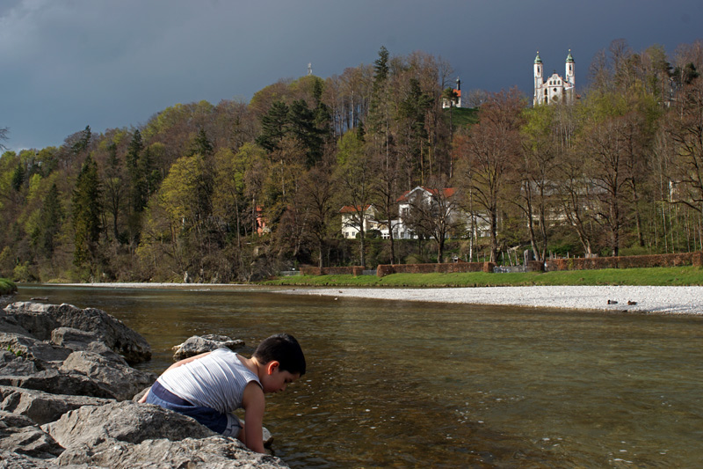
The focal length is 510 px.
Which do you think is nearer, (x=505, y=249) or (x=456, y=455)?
(x=456, y=455)

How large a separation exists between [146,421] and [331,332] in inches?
517

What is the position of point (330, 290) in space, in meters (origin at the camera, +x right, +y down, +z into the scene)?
(-1.80, 4.90, 44.28)

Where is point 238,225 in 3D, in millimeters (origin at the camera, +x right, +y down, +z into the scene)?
(-15875, -1235, 71500)

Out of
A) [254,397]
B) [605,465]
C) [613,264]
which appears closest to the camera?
[254,397]

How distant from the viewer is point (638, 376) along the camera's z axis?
9.89m

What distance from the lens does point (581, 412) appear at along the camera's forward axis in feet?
25.0

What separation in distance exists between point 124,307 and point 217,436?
27.2 m

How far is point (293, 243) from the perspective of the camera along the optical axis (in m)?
70.2

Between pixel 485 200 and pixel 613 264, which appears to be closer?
pixel 613 264

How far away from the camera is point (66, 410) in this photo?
5.73 metres

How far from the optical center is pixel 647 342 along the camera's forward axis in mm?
13992

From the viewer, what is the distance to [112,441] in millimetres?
3844

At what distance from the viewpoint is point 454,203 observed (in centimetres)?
6188

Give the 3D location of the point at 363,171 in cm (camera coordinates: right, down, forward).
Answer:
(155, -825, 6631)

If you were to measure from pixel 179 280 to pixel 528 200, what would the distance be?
48.2 meters

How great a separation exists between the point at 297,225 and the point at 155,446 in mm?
65030

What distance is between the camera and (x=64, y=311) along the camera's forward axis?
13.6 meters

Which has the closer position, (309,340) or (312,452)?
(312,452)

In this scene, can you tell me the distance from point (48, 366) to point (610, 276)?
3627 centimetres

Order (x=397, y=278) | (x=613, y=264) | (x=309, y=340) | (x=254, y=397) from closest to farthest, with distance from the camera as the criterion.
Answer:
(x=254, y=397)
(x=309, y=340)
(x=613, y=264)
(x=397, y=278)

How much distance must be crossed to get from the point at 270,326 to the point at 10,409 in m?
13.3

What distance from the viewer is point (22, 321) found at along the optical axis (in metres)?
12.9
